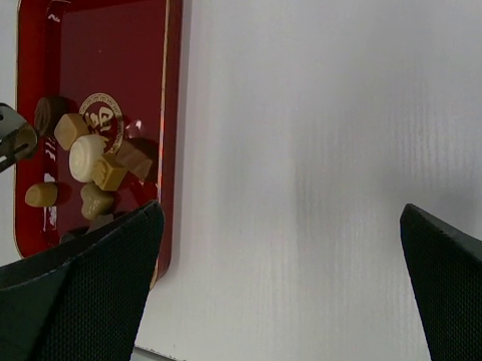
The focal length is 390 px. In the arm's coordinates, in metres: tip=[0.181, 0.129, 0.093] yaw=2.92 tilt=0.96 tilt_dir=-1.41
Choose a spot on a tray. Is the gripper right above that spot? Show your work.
Tray: pixel (94, 26)
Going straight down, the gripper lands at: (351, 196)
Error right in the image ≈ -0.210 m
Error up in the image ≈ 0.125 m
Image right, in the arm's axes = (cos(yaw), sin(yaw)) = (cos(2.92), sin(2.92)) = (-0.976, 0.220)
Image up, in the arm's axes = (-sin(yaw), cos(yaw)) = (-0.220, -0.976)
Move = error right * image right + error up * image up = -0.210 * (-0.976, 0.220) + 0.125 * (-0.220, -0.976) = (0.177, -0.168) m
Goal = tip + move = (0.181, 0.129) + (0.177, -0.168) = (0.358, -0.039) m
Length of the move = sqrt(0.177^2 + (-0.168)^2) = 0.244 m
Lined up (within 0.02 m)? 0.244 >= 0.02, so no
